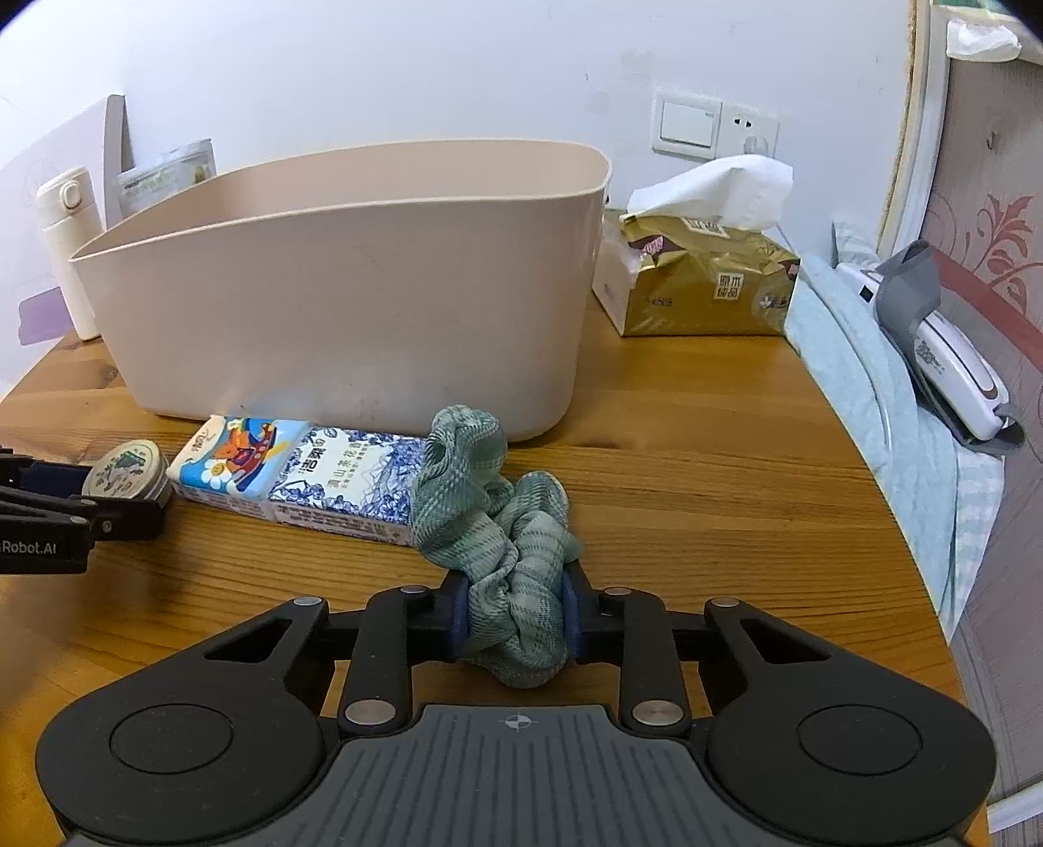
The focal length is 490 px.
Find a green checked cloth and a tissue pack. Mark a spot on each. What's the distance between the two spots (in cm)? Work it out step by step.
Green checked cloth: at (487, 528), depth ≈ 12.8 cm
Tissue pack: at (668, 275), depth ≈ 27.9 cm
Offset in the image plane ≈ 16.7 cm
Depth offset = 27.9 - 12.8 = 15.1 cm
Distance = √(offset in the image plane² + depth offset²) = √(16.7² + 15.1²) = 22.5 cm
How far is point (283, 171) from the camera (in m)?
0.301
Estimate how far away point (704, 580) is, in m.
0.177
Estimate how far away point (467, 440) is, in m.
0.128
